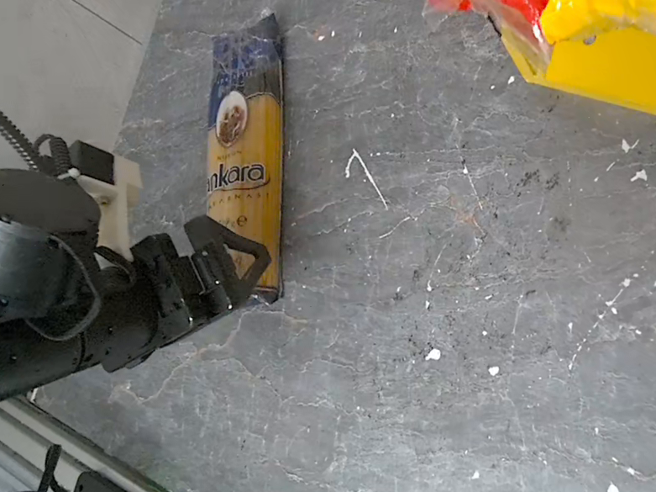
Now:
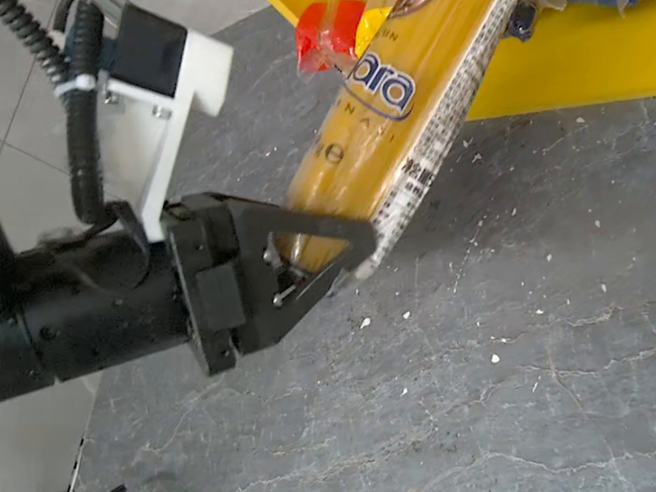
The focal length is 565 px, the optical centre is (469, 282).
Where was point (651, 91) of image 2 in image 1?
out of view
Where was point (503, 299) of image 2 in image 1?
[641, 412]
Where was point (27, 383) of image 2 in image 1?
moved
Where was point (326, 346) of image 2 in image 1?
[374, 364]
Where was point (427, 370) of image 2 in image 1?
[513, 461]
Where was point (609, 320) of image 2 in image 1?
out of view
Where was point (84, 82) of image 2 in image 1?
moved
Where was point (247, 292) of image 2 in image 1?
moved
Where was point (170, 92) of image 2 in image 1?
moved
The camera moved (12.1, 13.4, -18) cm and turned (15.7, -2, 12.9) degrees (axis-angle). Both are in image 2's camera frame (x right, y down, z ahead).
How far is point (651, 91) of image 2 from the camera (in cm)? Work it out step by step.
Match in image 1: out of view, so can't triangulate
Estimated depth ≈ 50.1 cm
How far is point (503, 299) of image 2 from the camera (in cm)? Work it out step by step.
Match in image 1: (641, 412)
Lens distortion: small, but non-square pixels can throw off triangulation
Estimated depth ≈ 51.7 cm
